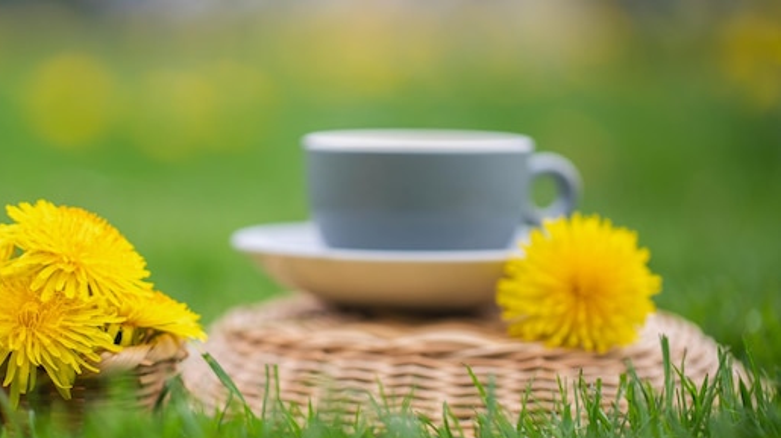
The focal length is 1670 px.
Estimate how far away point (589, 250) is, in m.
0.550
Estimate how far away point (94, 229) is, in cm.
50.1
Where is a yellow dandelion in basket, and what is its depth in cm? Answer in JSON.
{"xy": [28, 332], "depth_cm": 48.3}
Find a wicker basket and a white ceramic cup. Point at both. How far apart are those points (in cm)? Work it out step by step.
Wicker basket: pixel (419, 359), depth ≈ 54.2 cm
White ceramic cup: pixel (429, 187), depth ≈ 59.3 cm
Offset in the image plane ≈ 5.9 cm
Depth offset = 59.3 − 54.2 = 5.1 cm
Straight-line distance = √(offset in the image plane² + depth offset²) = √(5.9² + 5.1²) = 7.8 cm
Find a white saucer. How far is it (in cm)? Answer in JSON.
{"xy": [376, 269], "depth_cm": 57.8}
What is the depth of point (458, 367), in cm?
54.1
